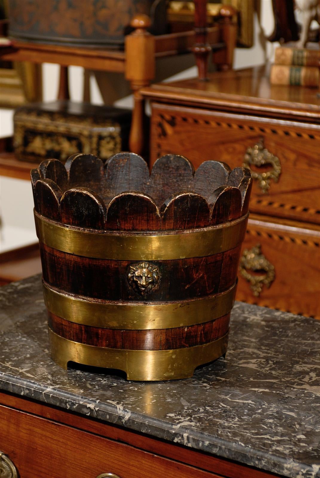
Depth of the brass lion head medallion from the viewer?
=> 1.43 meters
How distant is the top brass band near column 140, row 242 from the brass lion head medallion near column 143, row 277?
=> 0.05 meters
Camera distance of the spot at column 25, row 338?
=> 1.67 meters
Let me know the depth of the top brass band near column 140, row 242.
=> 1.43 meters
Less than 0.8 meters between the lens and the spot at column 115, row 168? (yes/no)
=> no
